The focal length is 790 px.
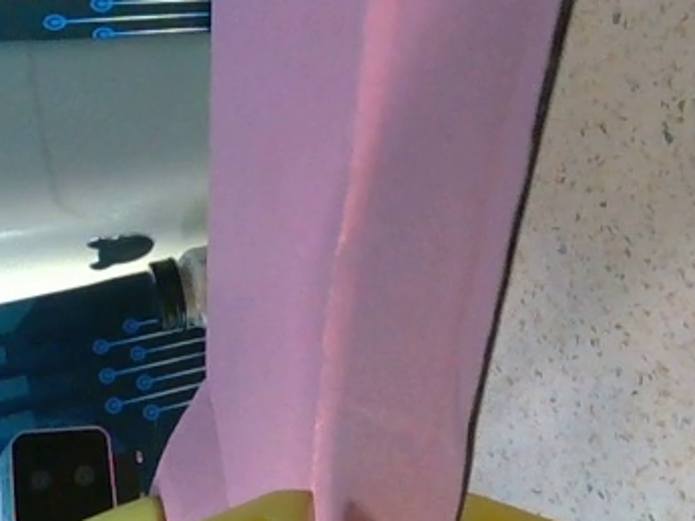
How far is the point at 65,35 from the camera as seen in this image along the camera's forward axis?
0.67m

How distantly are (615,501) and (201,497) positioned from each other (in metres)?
0.13

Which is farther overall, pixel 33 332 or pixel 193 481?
pixel 33 332

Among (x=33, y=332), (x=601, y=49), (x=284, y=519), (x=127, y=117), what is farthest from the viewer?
(x=33, y=332)

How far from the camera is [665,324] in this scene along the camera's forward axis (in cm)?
22.0

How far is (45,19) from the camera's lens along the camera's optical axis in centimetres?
64.4

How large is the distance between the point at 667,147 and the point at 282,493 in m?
0.16

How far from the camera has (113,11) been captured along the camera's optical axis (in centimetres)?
65.9

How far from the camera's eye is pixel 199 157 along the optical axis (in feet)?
1.51

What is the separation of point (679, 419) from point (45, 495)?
25.0 cm

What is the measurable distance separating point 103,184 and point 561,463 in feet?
0.94

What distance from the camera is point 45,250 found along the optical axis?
453 millimetres

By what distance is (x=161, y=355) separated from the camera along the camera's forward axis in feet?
3.11

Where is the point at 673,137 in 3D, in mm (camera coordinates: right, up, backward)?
(86, 32, -203)

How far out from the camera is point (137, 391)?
920 mm

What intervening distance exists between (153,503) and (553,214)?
163mm

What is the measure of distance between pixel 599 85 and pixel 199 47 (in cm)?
32.6

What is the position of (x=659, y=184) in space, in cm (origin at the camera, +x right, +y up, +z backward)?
(8.5, 2.1, -21.1)

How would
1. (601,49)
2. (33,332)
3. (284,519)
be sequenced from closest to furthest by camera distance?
(284,519), (601,49), (33,332)

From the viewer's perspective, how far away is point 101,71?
465mm

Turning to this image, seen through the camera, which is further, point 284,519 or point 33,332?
point 33,332

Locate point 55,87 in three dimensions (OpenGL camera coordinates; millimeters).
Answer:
(-168, 100, -451)

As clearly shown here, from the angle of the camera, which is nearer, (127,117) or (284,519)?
(284,519)
